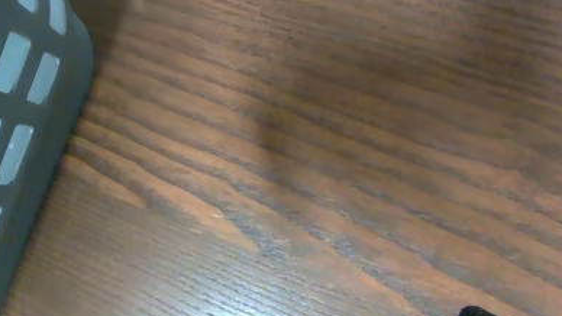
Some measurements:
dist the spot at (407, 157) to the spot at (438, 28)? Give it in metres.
Around 0.058 metres.
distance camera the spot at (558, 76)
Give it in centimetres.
Around 20.8 centimetres.
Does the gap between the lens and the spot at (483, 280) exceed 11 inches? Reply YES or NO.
NO.
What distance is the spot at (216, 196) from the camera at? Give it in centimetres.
Around 21.5 centimetres.
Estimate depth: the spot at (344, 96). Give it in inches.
Around 8.5 inches.
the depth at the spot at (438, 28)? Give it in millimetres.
Around 215 millimetres.
